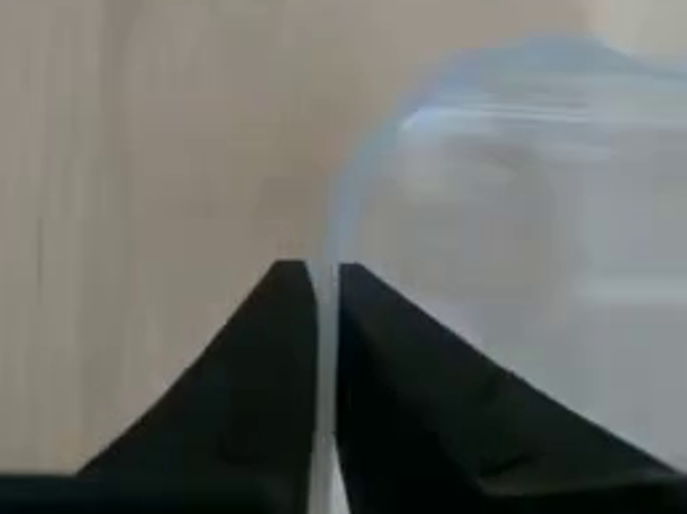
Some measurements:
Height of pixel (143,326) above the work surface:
0cm
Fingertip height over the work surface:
8cm
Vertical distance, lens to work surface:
19cm
